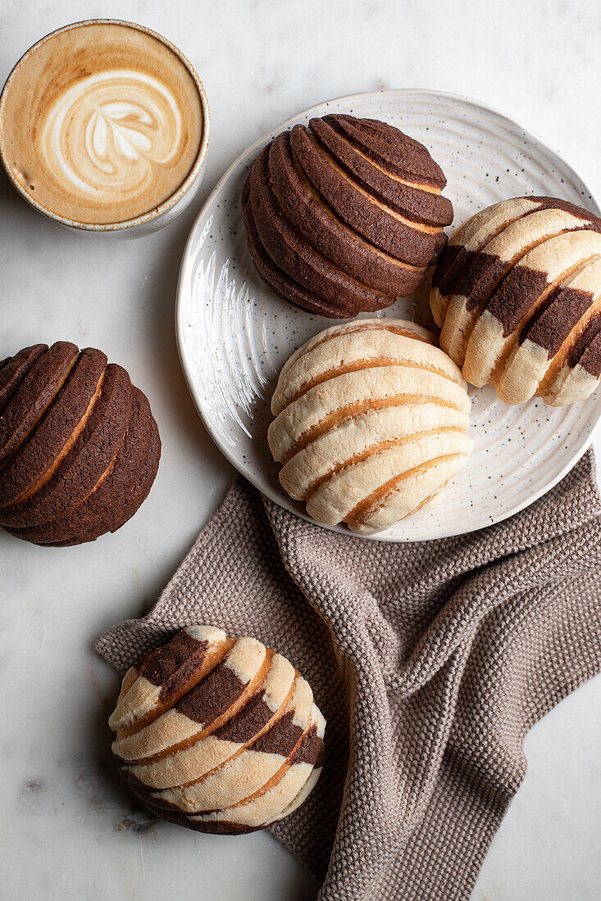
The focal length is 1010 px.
**Question:** How much is the distance from the vanilla concha at pixel (369,423) to the chocolate concha at pixel (218,731)? Measure in m. Leave out the unit.
**Answer:** 0.146

**Question:** Checking: how far is the vanilla concha at pixel (369,423) from my camera right now? Measure in m. Leave out the unit.
**Answer:** 0.423

**Question:** depth check: the surface at (566,726) beyond the chocolate concha at pixel (218,731)? True or false?
**Answer:** True.

**Question:** how far away is the surface at (138,47) from the camera in this shot
Measure in m. Leave out the unit.
**Answer:** 0.429

**Question:** what is distance of the surface at (234,180) to the camera
Measure in m. Leave out the unit.
**Answer:** 0.468

**Question:** Where along the depth axis is the surface at (480,356), counting from the camera? Measure in m. Leave out the unit.
**Answer:** 0.439

